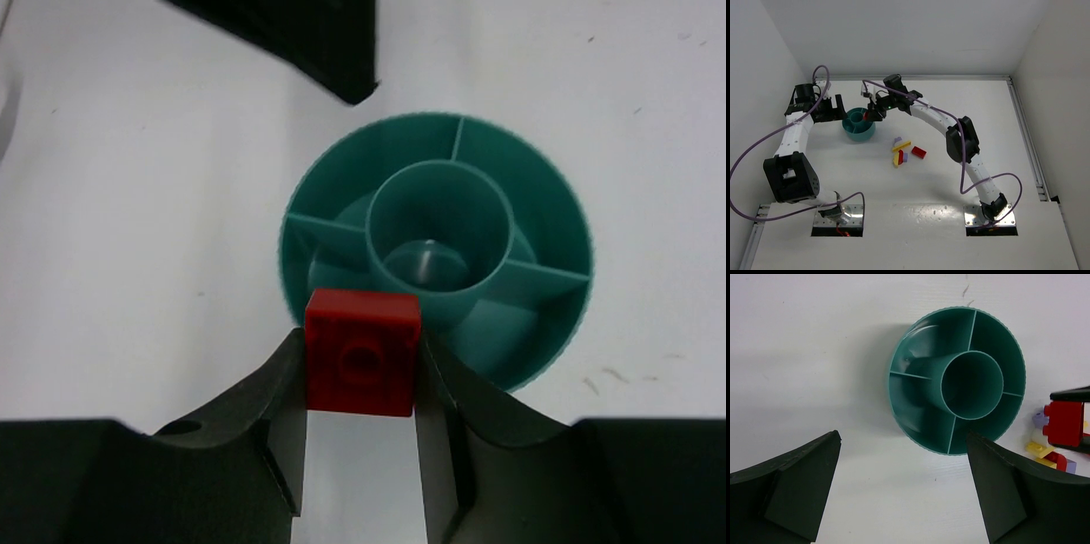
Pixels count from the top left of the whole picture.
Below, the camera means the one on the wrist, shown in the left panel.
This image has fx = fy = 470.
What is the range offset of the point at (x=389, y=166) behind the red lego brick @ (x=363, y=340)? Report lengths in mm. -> Around 154 millimeters deeper.
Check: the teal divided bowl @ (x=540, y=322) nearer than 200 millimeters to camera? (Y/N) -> N
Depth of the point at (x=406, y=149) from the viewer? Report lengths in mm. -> Close to 266 millimeters.
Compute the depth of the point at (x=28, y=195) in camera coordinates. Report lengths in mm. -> That's 347 millimeters.
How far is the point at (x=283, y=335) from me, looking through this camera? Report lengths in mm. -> Looks like 304 millimeters.
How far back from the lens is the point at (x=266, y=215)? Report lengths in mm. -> Depth: 331 millimeters.
